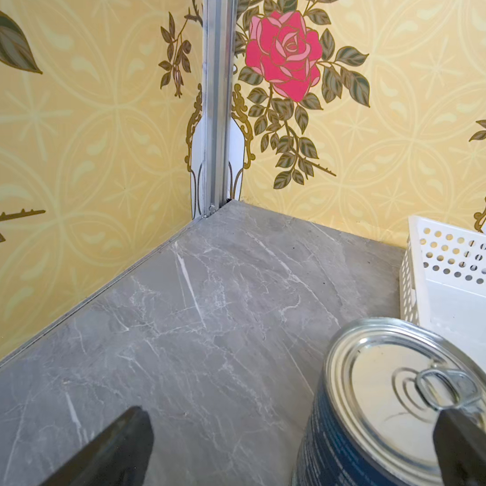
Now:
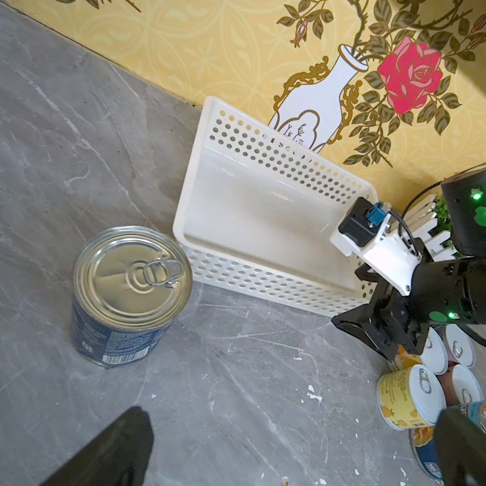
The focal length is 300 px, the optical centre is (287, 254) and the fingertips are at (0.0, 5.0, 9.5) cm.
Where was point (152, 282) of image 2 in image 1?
[436, 405]
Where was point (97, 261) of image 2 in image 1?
[352, 363]
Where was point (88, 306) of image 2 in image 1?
[356, 433]
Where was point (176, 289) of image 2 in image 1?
[482, 423]
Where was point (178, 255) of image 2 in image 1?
[463, 363]
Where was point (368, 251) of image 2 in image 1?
out of view
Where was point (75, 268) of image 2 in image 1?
[327, 373]
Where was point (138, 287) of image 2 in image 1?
[417, 411]
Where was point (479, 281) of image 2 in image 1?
out of view
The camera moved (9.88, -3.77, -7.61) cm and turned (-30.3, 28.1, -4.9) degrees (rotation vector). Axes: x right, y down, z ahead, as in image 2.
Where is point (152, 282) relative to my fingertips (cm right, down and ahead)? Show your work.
Same point in image 1: (436, 405)
Lens distortion: small
With the camera's turn undone = (436, 405) rotated by (30.3, -28.1, 4.9) degrees = (265, 231)
Shift in x = 265 − 152 = 113 px
Pixels from centre = 265 − 287 = -22 px
Depth = (focal length × move right − pixels from centre × move ahead) / shift = (300 × 9.88 − (-22) × (-7.61)) / 113 = (2964 − 167.42) / 113 = 2796.58 / 113 = 24.7 cm
Right of the camera ≈ -11.2 cm
Down from the camera ≈ 2.1 cm
Offset = (right, down, depth) − fingertips = (-11.2, 2.1, 24.7) − (0.0, 5.0, 9.5) = (-11.2, -2.9, 15.2) cm
Is that point where the fingertips would close? no
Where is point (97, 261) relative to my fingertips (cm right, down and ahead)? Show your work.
Same point in image 1: (352, 363)
Lens distortion: small
With the camera's turn undone = (352, 363) rotated by (30.3, -28.1, 4.9) degrees = (196, 195)
Shift in x = 196 − 97 = 99 px
Pixels from centre = 196 − 287 = -91 px
Depth = (focal length × move right − pixels from centre × move ahead) / shift = (300 × 9.88 − (-91) × (-7.61)) / 99 = (2964 − 692.51) / 99 = 2271.49 / 99 = 22.9 cm
Right of the camera = (x − centre x) × depth / focal length = (97 − 287) × 22.9 / 300 = -14.5 cm
Down from the camera = (y − centre y) × depth / focal length = (261 − 254) × 22.9 / 300 = 0.5 cm
Offset = (right, down, depth) − fingertips = (-14.5, 0.5, 22.9) − (0.0, 5.0, 9.5) = (-14.5, -4.5, 13.4) cm
Is that point where the fingertips would close? no
